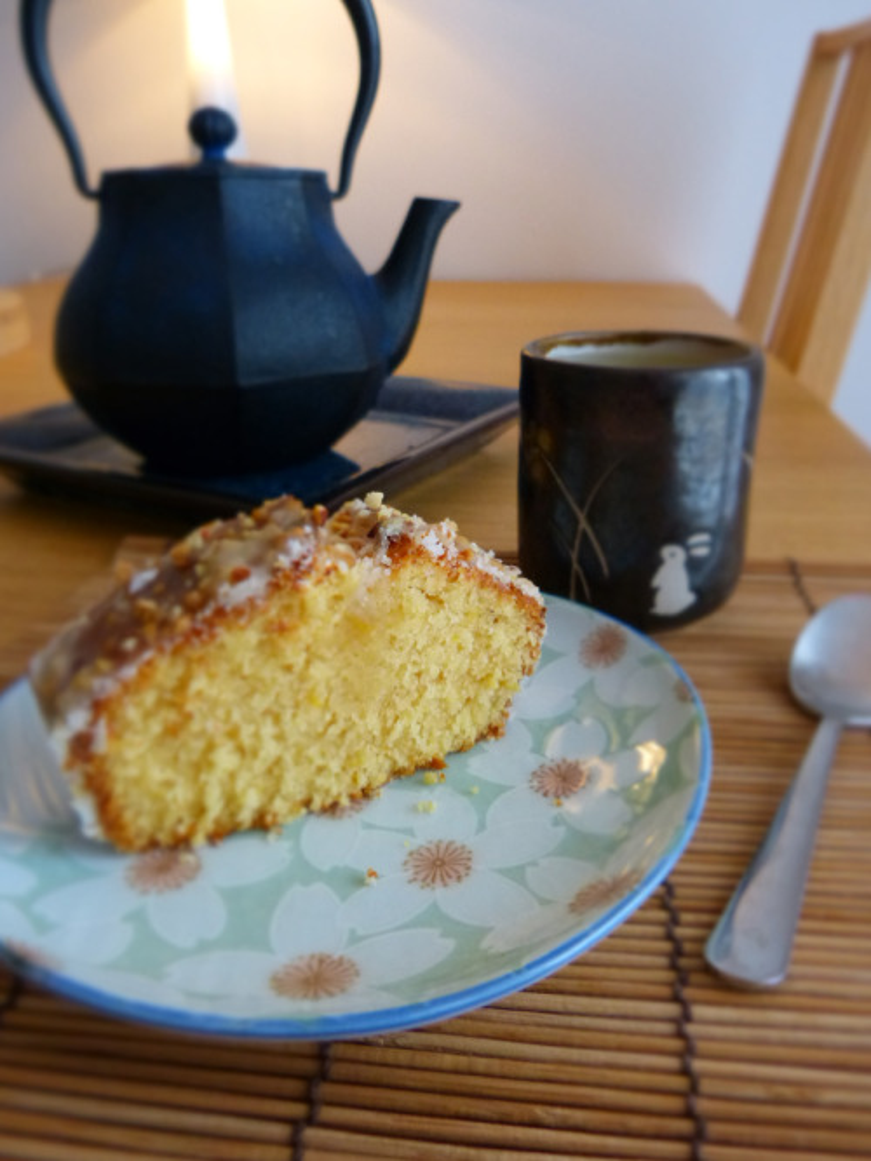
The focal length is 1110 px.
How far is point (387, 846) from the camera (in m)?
0.277
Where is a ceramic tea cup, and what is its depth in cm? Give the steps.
Pixel: (638, 470)
Endpoints: (631, 624), (641, 335)
Size in pixels = sqrt((641 - 631)**2 + (624 - 335)**2) = 289 px
Actual size ~ 8.6 cm
Depth = focal length * actual size / size in pixels = 1110 * 8.6 / 289 = 33.0 cm
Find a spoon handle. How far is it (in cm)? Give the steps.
Pixel: (776, 878)
Endpoints: (737, 982), (831, 721)
Size in pixels = sqrt((831 - 737)**2 + (982 - 721)**2) = 277 px
Actual size ~ 7.0 cm
Depth = focal length * actual size / size in pixels = 1110 * 7.0 / 277 = 28.1 cm
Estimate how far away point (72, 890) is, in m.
0.245
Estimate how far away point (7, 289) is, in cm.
21.4
